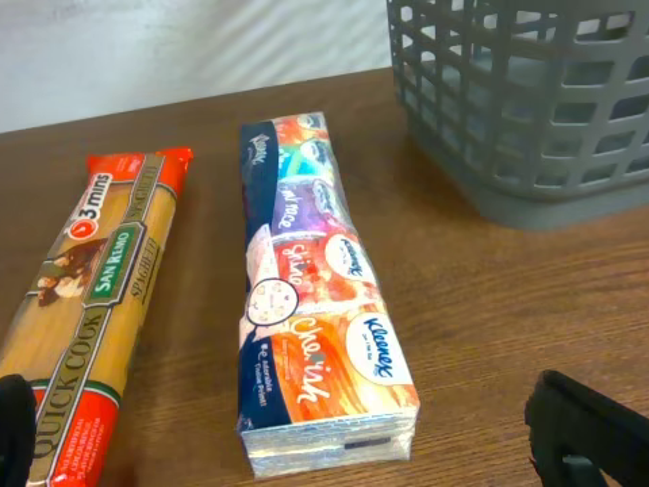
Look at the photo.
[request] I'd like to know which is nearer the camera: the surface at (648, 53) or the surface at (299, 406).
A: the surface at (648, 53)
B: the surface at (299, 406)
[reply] B
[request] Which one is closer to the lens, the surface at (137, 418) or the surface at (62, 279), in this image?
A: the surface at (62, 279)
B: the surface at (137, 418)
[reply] B
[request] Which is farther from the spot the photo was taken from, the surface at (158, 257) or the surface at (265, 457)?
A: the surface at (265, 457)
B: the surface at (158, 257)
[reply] B
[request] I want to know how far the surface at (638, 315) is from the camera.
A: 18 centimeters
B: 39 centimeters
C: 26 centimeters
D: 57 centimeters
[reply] C
